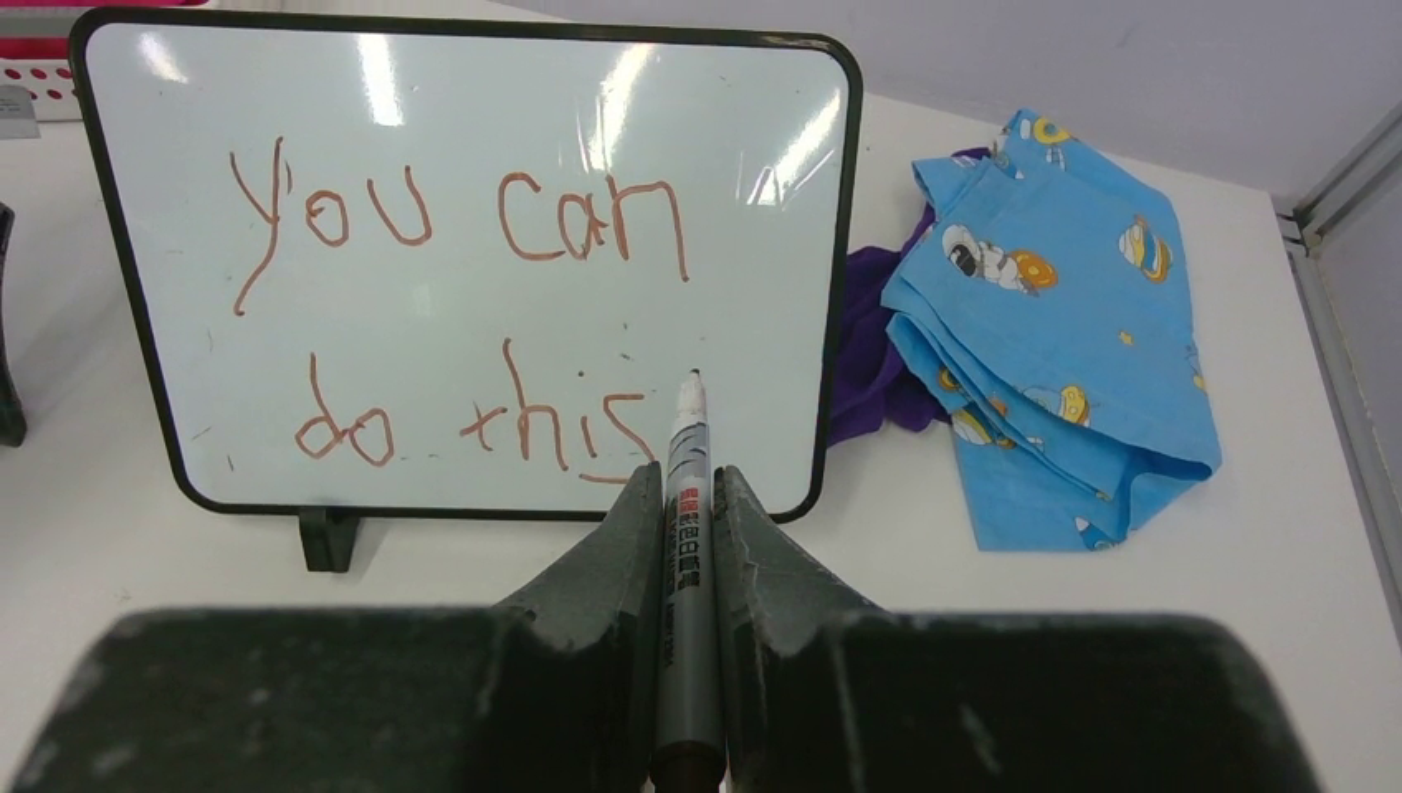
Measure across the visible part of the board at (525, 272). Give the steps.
Actual span: about 29.6 cm
Edges: (120, 257), (838, 285)
Apparent span = sqrt((838 - 120)^2 + (285 - 257)^2) = 719 px
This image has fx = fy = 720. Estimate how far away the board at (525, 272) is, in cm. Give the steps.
Distance from the camera = focal length * actual span / apparent span = 720 * 29.6 / 719 = 29.6 cm
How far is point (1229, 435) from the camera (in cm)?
43.6
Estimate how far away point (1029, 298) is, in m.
0.438
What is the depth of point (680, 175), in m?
0.284
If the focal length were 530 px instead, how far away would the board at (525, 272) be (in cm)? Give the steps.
Distance from the camera = focal length * actual span / apparent span = 530 * 29.6 / 719 = 21.8 cm
